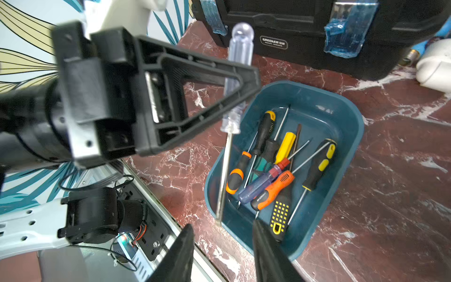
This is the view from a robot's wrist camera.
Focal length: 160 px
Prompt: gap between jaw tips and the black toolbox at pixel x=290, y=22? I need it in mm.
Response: About 294mm from the black toolbox at pixel x=290, y=22.

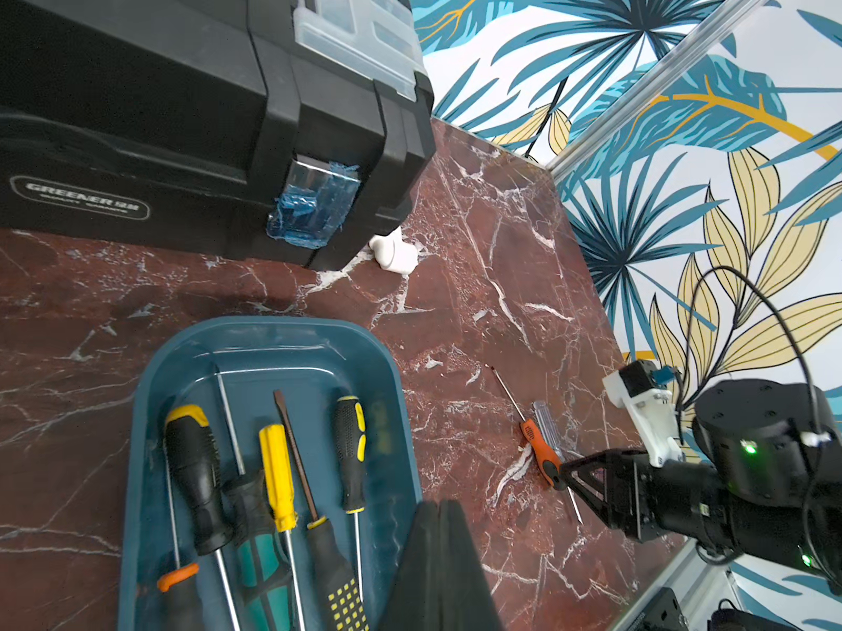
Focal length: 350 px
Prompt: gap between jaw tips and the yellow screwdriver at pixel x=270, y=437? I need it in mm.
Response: About 204mm from the yellow screwdriver at pixel x=270, y=437.

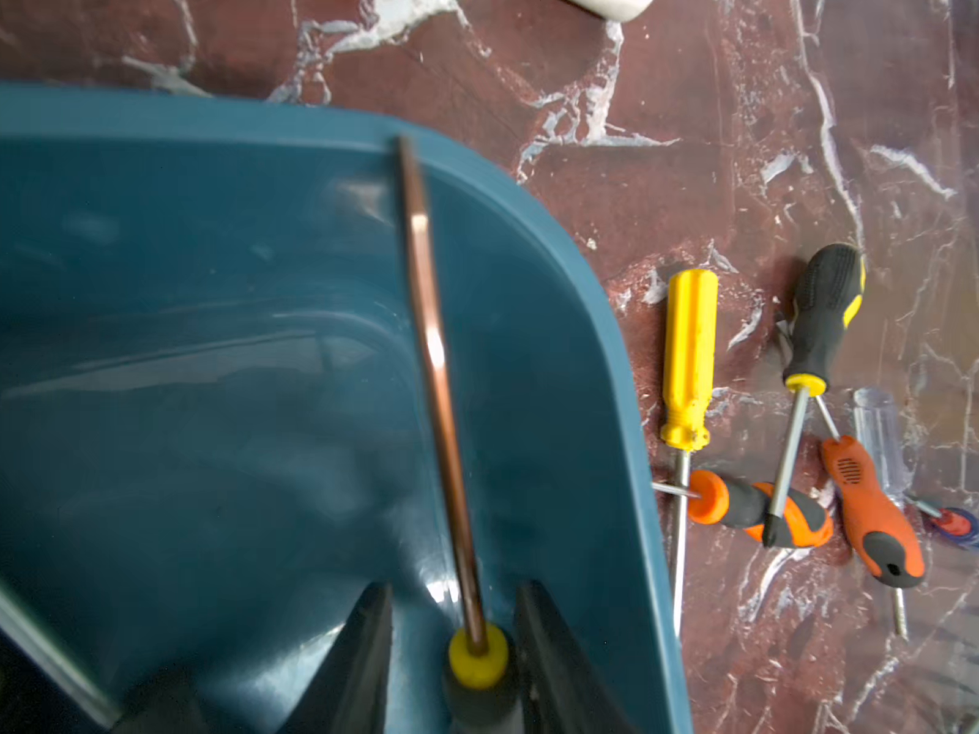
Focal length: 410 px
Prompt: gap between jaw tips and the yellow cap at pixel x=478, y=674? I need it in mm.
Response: About 15mm from the yellow cap at pixel x=478, y=674.

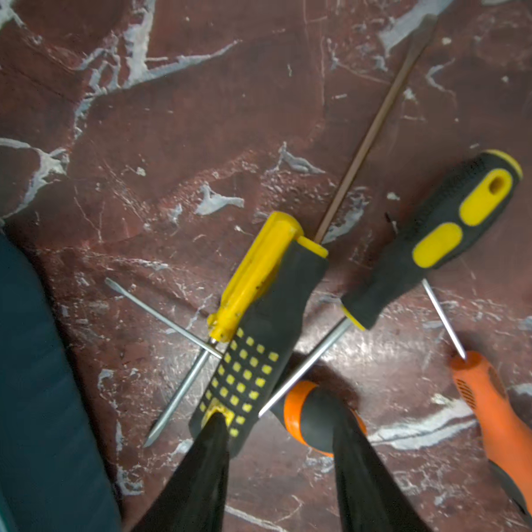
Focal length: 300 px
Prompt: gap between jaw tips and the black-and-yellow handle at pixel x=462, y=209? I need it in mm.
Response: About 99mm from the black-and-yellow handle at pixel x=462, y=209.

